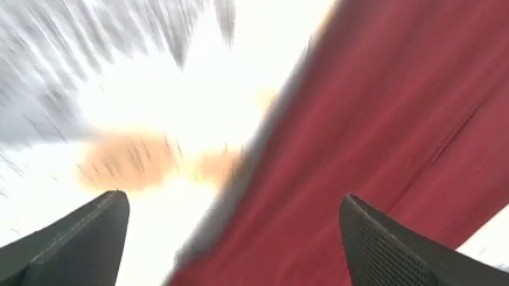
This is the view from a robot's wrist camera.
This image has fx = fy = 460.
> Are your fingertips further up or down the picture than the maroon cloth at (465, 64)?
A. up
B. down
B. down
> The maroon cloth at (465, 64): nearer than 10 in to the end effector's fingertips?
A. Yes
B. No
A. Yes
